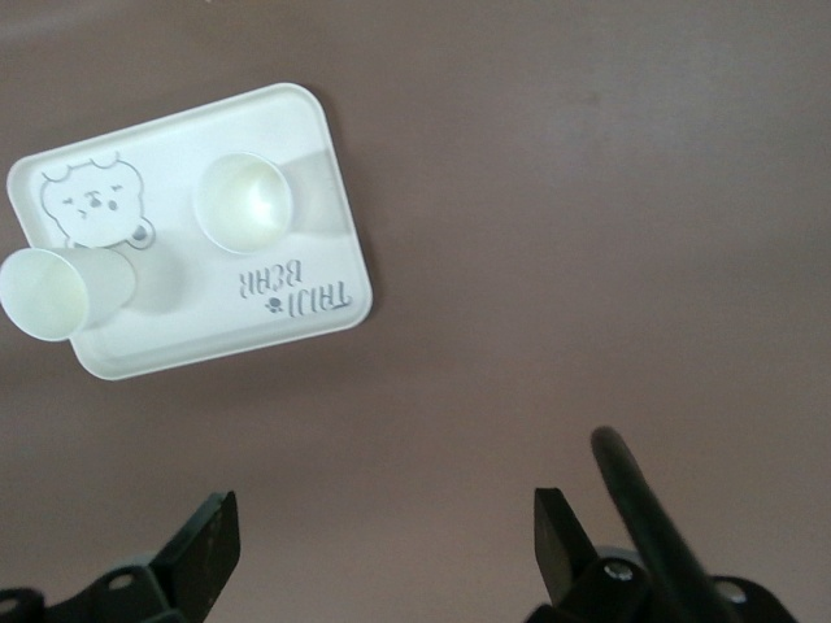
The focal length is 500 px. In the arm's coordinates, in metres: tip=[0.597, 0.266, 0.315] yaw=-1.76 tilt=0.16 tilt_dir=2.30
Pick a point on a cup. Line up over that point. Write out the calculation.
Cup: pixel (59, 292)
Where the gripper would land: (436, 296)
Gap right in the picture ≈ -0.328 m
Gap up in the picture ≈ 0.012 m
Picture right, in the arm's axes = (cos(yaw), sin(yaw)) = (cos(-1.76), sin(-1.76)) = (-0.188, -0.982)
Picture up, in the arm's axes = (-sin(yaw), cos(yaw)) = (0.982, -0.188)
Move = gap right × picture right + gap up × picture up = -0.328 × (-0.188, -0.982) + 0.012 × (0.982, -0.188) = (0.073, 0.320) m
Goal = tip + move = (0.597, 0.266) + (0.073, 0.320) = (0.670, 0.586) m
Distance to move = √(0.073² + 0.320²) = 0.328 m
Lined up already (within 0.02 m)? 0.328 ≥ 0.02, so no
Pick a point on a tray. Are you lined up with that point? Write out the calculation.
Tray: pixel (205, 301)
Where the gripper would land: (436, 296)
Gap right in the picture ≈ -0.223 m
Gap up in the picture ≈ -0.007 m
Picture right, in the arm's axes = (cos(yaw), sin(yaw)) = (cos(-1.76), sin(-1.76)) = (-0.188, -0.982)
Picture up, in the arm's axes = (-sin(yaw), cos(yaw)) = (0.982, -0.188)
Move = gap right × picture right + gap up × picture up = -0.223 × (-0.188, -0.982) + (-0.007) × (0.982, -0.188) = (0.035, 0.220) m
Goal = tip + move = (0.597, 0.266) + (0.035, 0.220) = (0.632, 0.486) m
Distance to move = √(0.035² + 0.220²) = 0.223 m
Lined up (within 0.02 m)? 0.223 ≥ 0.02, so no
